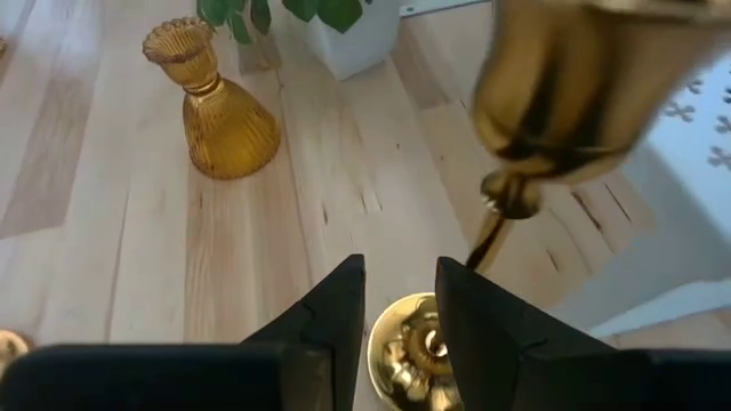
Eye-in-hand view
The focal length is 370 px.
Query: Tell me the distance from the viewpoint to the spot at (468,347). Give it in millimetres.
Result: 78 mm
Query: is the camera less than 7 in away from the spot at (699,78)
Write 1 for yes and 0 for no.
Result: 1
